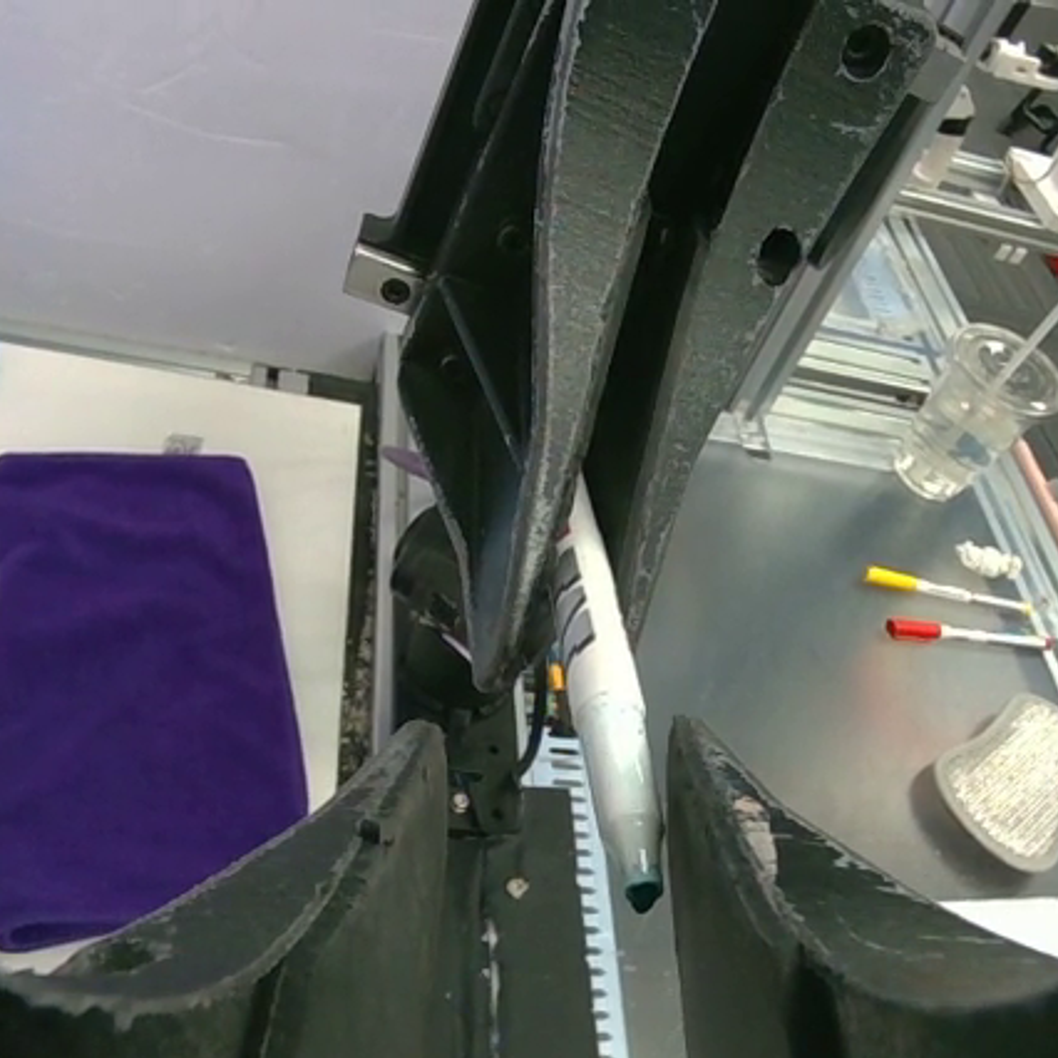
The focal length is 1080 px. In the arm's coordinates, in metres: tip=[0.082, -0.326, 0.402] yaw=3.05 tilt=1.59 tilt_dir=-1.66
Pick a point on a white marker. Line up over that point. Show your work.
White marker: pixel (604, 689)
Going straight down, the gripper lands at: (552, 733)
Offset right in the picture: about 0.004 m
Offset up in the picture: about 0.000 m
Picture right, in the arm's axes = (cos(yaw), sin(yaw)) = (cos(3.05), sin(3.05)) = (-0.996, 0.091)
Picture up, in the arm's axes = (-sin(yaw), cos(yaw)) = (-0.091, -0.996)
Move = offset right * picture right + offset up * picture up = 0.004 * (-0.996, 0.091) + 0.000 * (-0.091, -0.996) = (-0.004, 0.000) m
Goal = tip + move = (0.082, -0.326) + (-0.004, 0.000) = (0.078, -0.326) m
Length of the move = sqrt((-0.004)^2 + 0.000^2) = 0.004 m
Lined up before the move (within 0.02 m)? 0.004 < 0.02, so yes
